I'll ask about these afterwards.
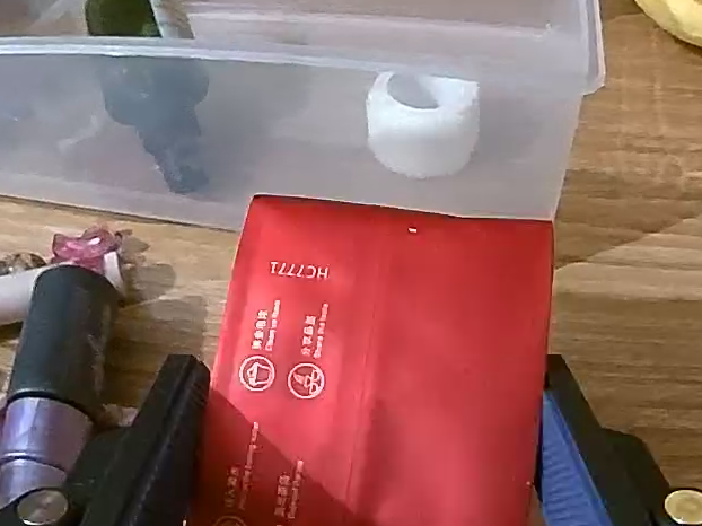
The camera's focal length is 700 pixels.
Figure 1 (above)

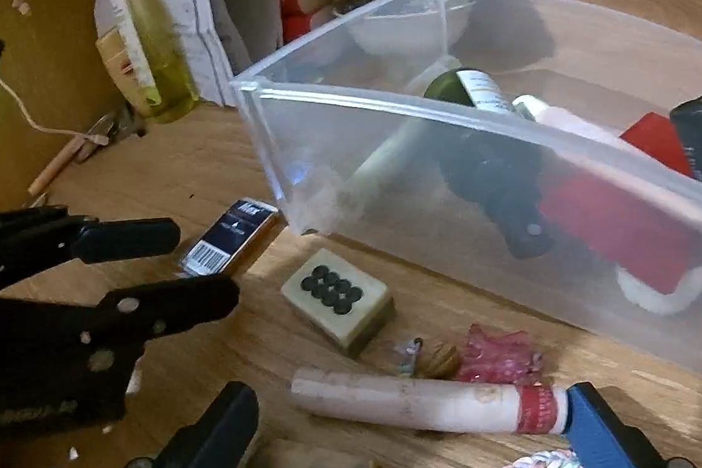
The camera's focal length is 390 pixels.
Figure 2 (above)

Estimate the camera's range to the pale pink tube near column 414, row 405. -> 0.106 m.
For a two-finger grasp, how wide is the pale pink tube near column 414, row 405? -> 0.015 m.
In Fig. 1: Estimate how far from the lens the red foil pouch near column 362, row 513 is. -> 0.100 m.
